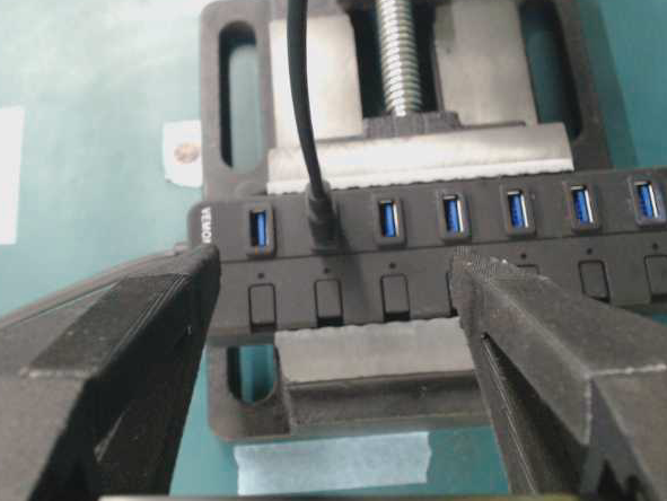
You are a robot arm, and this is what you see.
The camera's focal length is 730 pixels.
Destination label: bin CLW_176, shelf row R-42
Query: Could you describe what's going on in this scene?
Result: A black strip with a row of ports is held between the metal jaws of a vise on a green surface. A black cable is plugged into one of the ports, and two dark gripper fingers reach in from the lower corners. Bits of pale tape are stuck to the surface around the vise.
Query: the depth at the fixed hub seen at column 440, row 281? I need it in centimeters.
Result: 22.7 centimetres
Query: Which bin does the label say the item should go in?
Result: The label says it should go in bin CLW_176.
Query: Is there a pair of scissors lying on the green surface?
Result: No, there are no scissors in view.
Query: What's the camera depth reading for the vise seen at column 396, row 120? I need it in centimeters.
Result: 25.5 centimetres
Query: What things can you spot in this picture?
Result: I can see a black USB hub with a cable plugged in, a vise, two dark gripper fingers, and pieces of pale tape on a green surface.
